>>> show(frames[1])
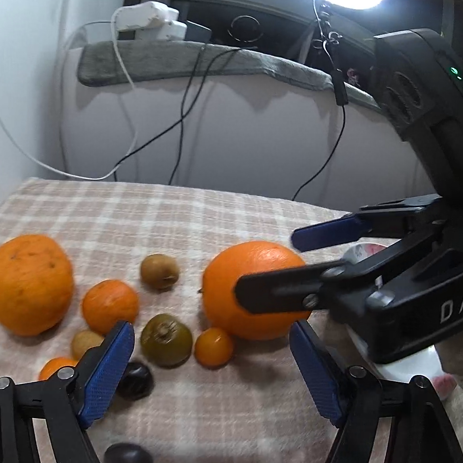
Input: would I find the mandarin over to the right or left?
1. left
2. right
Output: 1
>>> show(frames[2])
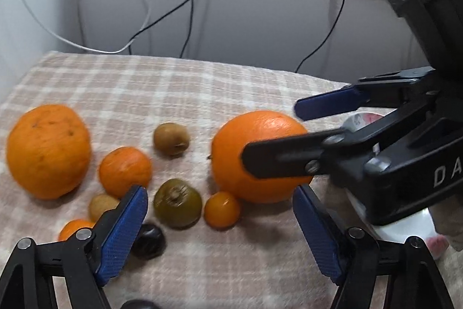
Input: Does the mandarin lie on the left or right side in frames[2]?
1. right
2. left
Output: 2
